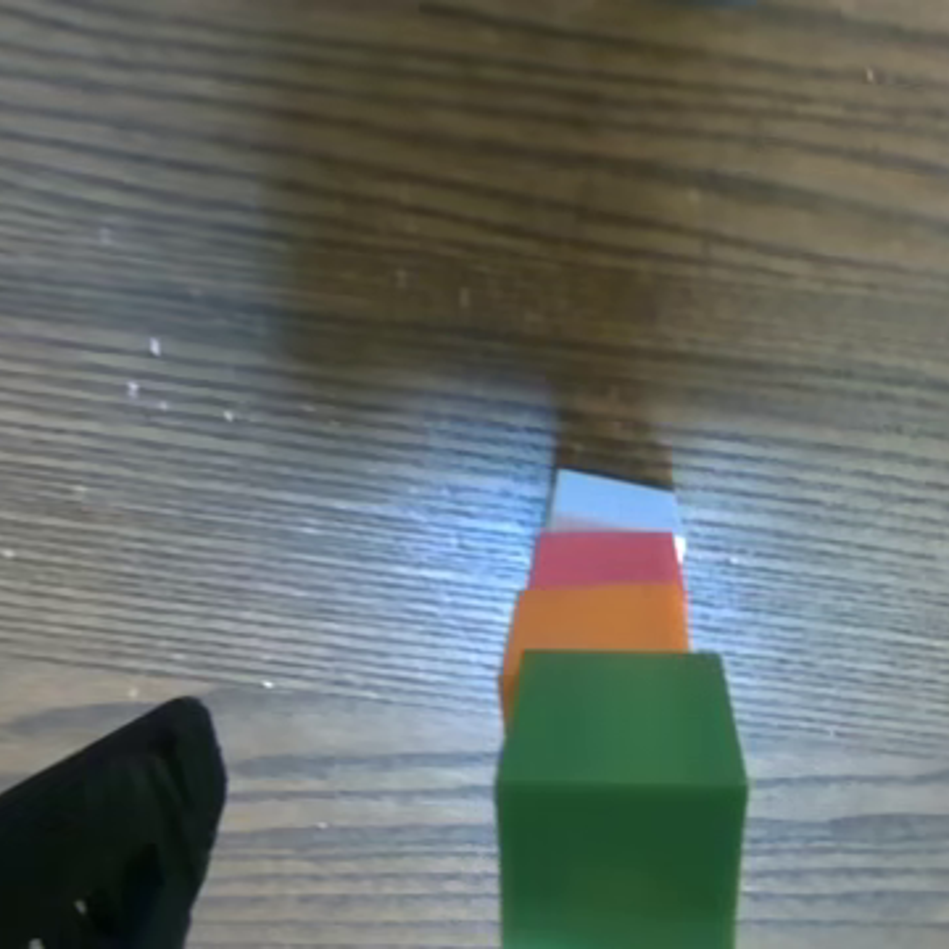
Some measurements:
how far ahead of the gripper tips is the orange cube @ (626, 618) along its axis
1.1 in
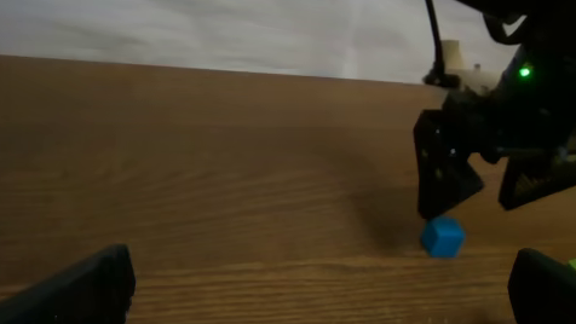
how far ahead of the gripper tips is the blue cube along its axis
8.0 in
